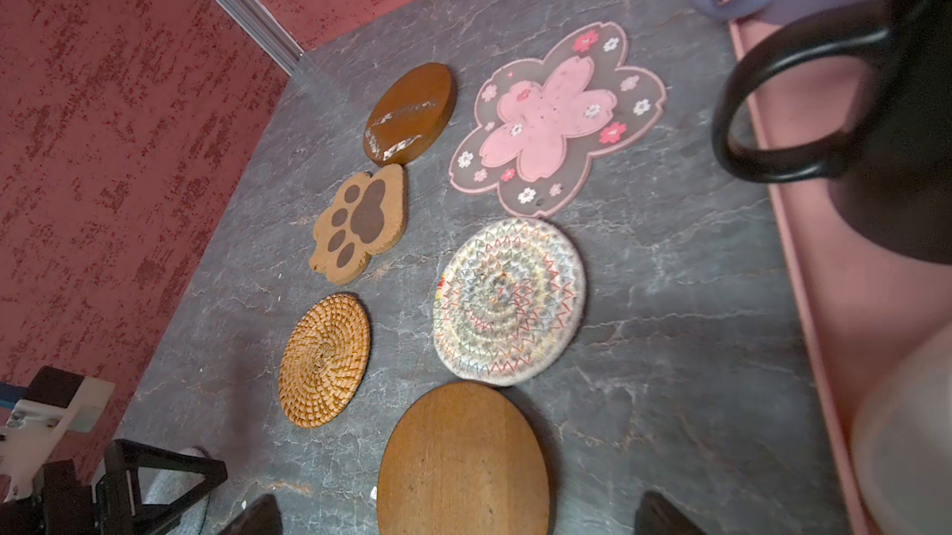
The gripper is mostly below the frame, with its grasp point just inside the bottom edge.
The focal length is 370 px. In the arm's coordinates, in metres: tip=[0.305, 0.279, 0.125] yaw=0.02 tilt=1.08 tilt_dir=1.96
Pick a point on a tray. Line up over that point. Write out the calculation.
Tray: pixel (874, 299)
Spot straight below the gripper: (578, 518)
Gap right in the picture: about 0.128 m
Gap up in the picture: about 0.069 m
Picture right, in the arm's axes = (cos(yaw), sin(yaw)) = (cos(0.02), sin(0.02)) = (1.000, 0.020)
Picture up, in the arm's axes = (-sin(yaw), cos(yaw)) = (-0.020, 1.000)
Move = gap right * picture right + gap up * picture up = 0.128 * (1.000, 0.020) + 0.069 * (-0.020, 1.000) = (0.127, 0.072) m
Target = tip + move = (0.305, 0.279) + (0.127, 0.072) = (0.432, 0.351) m
Distance to move = sqrt(0.127^2 + 0.072^2) = 0.146 m
Lined up before moving (within 0.02 m)? 0.146 >= 0.02, so no
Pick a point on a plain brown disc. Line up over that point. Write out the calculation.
Plain brown disc: pixel (464, 489)
Spot straight below the gripper: (578, 518)
Gap right in the picture: about -0.056 m
Gap up in the picture: about 0.013 m
Picture right, in the arm's axes = (cos(yaw), sin(yaw)) = (cos(0.02), sin(0.02)) = (1.000, 0.020)
Picture up, in the arm's axes = (-sin(yaw), cos(yaw)) = (-0.020, 1.000)
Move = gap right * picture right + gap up * picture up = -0.056 * (1.000, 0.020) + 0.013 * (-0.020, 1.000) = (-0.056, 0.012) m
Target = tip + move = (0.305, 0.279) + (-0.056, 0.012) = (0.249, 0.291) m
Distance to move = sqrt((-0.056)^2 + 0.012^2) = 0.057 m
Lined up before moving (within 0.02 m)? 0.057 >= 0.02, so no
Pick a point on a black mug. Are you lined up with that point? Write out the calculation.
Black mug: pixel (885, 180)
Spot straight below the gripper: (578, 518)
Gap right in the picture: about 0.135 m
Gap up in the picture: about 0.095 m
Picture right, in the arm's axes = (cos(yaw), sin(yaw)) = (cos(0.02), sin(0.02)) = (1.000, 0.020)
Picture up, in the arm's axes = (-sin(yaw), cos(yaw)) = (-0.020, 1.000)
Move = gap right * picture right + gap up * picture up = 0.135 * (1.000, 0.020) + 0.095 * (-0.020, 1.000) = (0.133, 0.098) m
Target = tip + move = (0.305, 0.279) + (0.133, 0.098) = (0.438, 0.377) m
Distance to move = sqrt(0.133^2 + 0.098^2) = 0.165 m
Lined up (within 0.02 m)? 0.165 >= 0.02, so no
